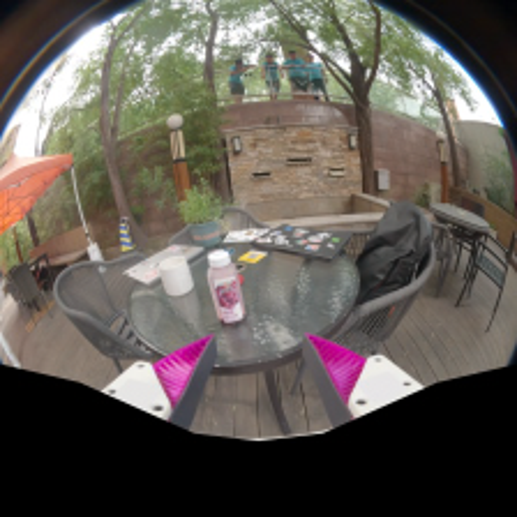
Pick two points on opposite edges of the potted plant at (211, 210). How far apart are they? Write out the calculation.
Physical size ≈ 18.0 cm
Edges: (190, 224), (223, 203)
Size in pixels = sqrt((223 - 190)^2 + (224 - 203)^2) = 39 px
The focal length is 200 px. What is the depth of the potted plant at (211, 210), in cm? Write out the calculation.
Depth = focal length * physical size / size in pixels = 200 * 18.0 / 39 = 92.3 cm
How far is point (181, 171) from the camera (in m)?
2.539
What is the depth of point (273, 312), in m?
0.445
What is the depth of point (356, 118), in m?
2.929
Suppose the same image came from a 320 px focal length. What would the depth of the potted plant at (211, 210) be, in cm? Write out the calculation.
Depth = focal length * physical size / size in pixels = 320 * 18.0 / 39 = 147.7 cm
